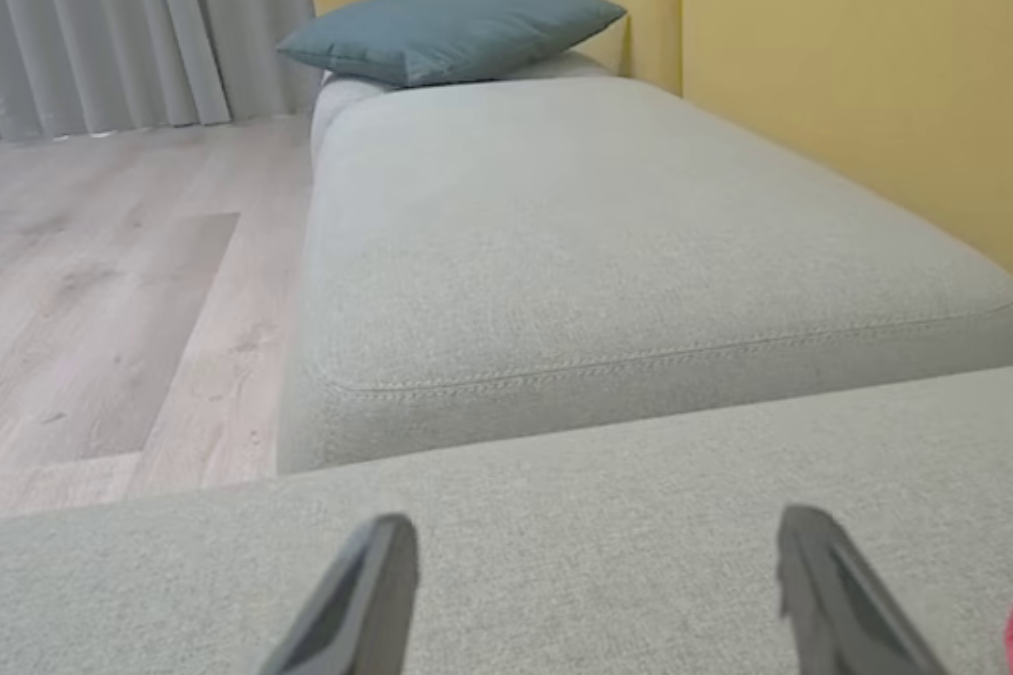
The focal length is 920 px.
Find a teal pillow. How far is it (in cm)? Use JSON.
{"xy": [453, 31], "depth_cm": 154.4}
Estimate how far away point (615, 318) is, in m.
0.617
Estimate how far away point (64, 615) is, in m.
0.331
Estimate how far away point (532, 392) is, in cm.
58.6
